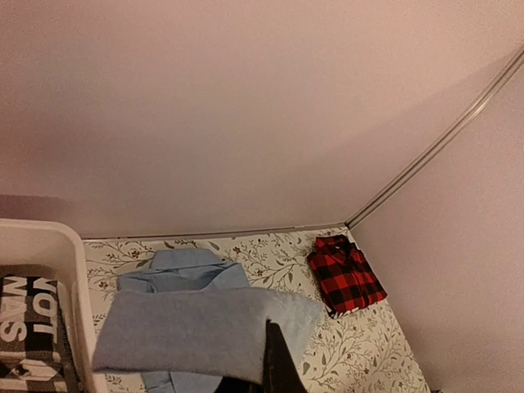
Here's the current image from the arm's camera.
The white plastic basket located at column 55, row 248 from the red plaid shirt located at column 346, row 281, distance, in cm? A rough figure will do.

It comes to 67 centimetres.

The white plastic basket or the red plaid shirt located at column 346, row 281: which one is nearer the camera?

Closer: the white plastic basket

